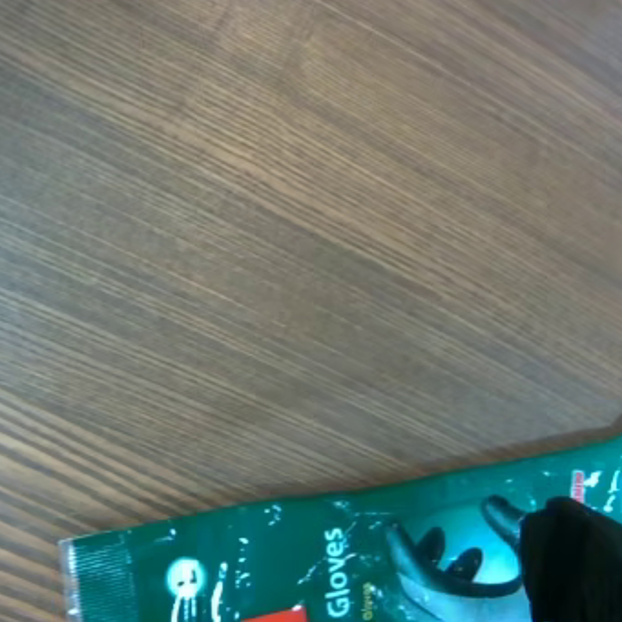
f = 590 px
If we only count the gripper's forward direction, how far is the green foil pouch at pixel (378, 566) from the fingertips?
11.0 cm
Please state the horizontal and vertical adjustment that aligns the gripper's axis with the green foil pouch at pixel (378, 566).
Right: 5.3 cm, down: 13.4 cm
